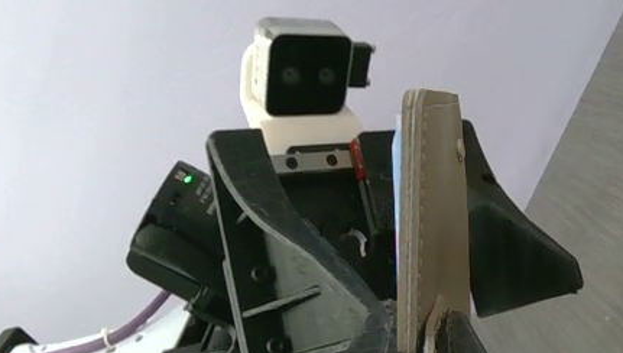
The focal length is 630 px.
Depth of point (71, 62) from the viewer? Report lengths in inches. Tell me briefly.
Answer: The camera sees point (71, 62) at a depth of 30.9 inches.
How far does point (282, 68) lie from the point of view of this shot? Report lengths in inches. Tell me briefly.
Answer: From the viewpoint of this photo, point (282, 68) is 12.2 inches away.
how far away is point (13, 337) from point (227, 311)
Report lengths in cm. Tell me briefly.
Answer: Point (13, 337) lies at a distance from point (227, 311) of about 24.7 centimetres.
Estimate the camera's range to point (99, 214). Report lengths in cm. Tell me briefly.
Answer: The estimated depth of point (99, 214) from the camera is 81.6 centimetres.
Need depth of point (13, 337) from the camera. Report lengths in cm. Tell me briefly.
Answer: Point (13, 337) sits 53.3 centimetres from the camera.
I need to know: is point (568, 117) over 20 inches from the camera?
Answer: Yes.
